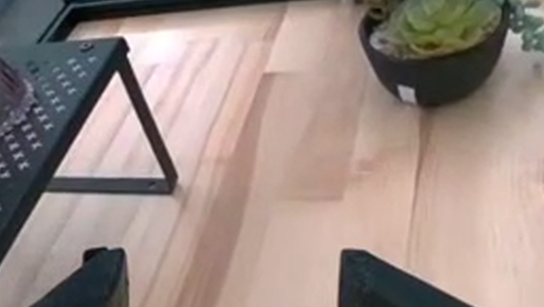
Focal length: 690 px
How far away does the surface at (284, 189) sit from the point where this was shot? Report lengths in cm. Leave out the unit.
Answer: 50.9
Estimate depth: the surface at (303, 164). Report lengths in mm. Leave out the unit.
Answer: 525
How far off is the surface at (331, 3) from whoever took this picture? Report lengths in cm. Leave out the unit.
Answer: 68.9
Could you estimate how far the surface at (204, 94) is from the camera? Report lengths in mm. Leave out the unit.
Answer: 623
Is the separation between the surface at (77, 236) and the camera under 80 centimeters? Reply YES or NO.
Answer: YES
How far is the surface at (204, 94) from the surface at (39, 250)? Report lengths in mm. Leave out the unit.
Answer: 207
